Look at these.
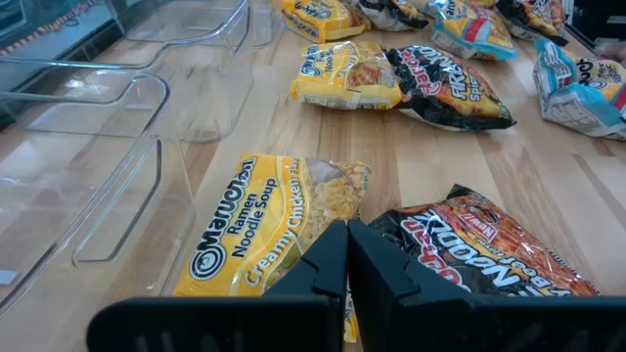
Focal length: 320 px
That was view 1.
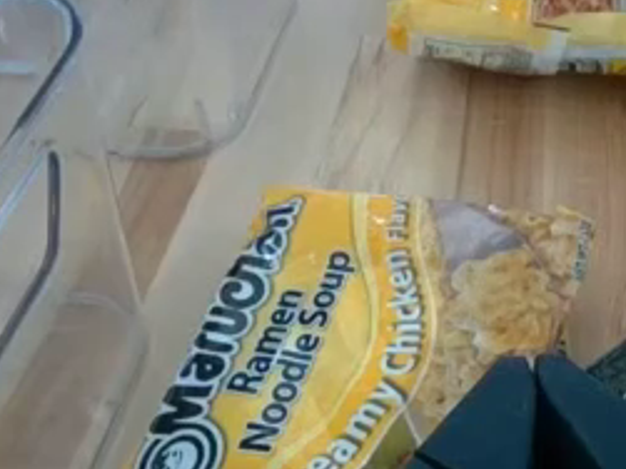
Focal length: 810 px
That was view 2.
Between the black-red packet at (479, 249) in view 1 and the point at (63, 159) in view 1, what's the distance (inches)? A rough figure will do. Roughly 14 inches.
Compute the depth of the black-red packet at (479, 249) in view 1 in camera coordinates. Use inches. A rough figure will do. Depth: 8 inches.
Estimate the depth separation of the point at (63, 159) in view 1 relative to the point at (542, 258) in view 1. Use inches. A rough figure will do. By about 4 inches.
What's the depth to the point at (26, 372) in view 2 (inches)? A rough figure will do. I'd estimate 10 inches.
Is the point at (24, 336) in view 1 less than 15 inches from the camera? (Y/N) Y
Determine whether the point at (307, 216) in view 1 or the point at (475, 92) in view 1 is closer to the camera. The point at (307, 216) in view 1 is closer.
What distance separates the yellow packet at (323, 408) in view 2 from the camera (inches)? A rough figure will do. Roughly 8 inches from the viewpoint.
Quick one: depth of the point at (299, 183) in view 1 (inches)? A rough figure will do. The point at (299, 183) in view 1 sits about 9 inches away.
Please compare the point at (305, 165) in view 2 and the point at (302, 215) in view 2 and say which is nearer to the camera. The point at (302, 215) in view 2 is nearer the lens.
